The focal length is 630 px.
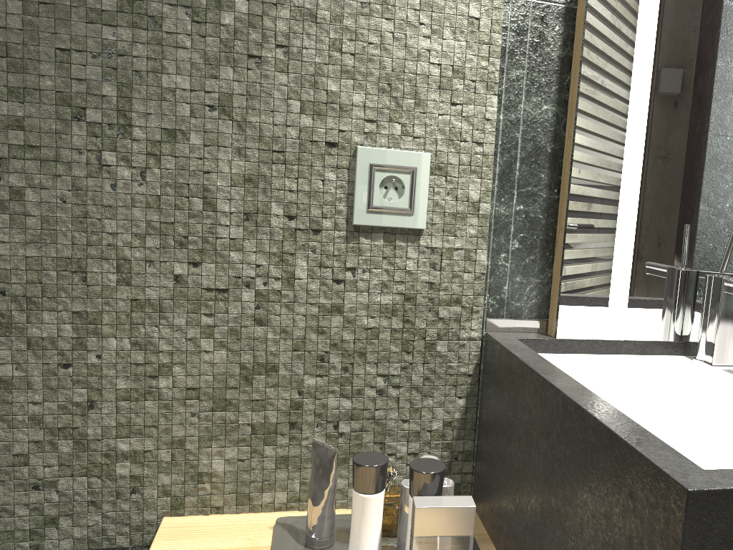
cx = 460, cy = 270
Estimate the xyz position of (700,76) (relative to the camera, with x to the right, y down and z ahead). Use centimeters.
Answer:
(43, -34, 111)

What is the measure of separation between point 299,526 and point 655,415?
0.61 meters

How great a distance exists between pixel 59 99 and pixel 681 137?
101 cm

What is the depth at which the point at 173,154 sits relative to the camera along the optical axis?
0.96 m

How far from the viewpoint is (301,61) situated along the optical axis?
0.99m

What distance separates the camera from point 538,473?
847 millimetres

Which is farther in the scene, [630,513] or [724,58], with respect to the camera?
[724,58]

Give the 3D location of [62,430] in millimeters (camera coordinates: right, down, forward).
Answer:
(-621, 249, 976)

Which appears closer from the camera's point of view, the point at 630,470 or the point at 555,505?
the point at 630,470

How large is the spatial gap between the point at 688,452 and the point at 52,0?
3.91ft

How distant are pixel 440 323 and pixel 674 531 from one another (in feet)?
2.01

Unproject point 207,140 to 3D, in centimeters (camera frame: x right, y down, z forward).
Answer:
(-39, -20, 97)

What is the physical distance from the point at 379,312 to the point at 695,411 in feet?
1.83

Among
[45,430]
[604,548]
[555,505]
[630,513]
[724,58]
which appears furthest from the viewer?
[724,58]

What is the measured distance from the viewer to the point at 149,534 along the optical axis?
1.02 metres

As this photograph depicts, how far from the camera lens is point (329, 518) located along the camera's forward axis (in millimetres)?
961

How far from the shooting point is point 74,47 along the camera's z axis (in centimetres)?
91

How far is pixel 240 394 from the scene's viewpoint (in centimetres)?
103

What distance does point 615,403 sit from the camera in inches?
39.7

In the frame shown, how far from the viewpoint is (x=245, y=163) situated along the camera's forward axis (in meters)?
0.99

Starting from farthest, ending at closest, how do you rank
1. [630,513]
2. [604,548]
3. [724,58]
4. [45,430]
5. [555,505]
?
[724,58], [45,430], [555,505], [604,548], [630,513]

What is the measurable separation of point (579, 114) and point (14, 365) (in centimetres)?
98

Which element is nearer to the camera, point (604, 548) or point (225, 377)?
point (604, 548)
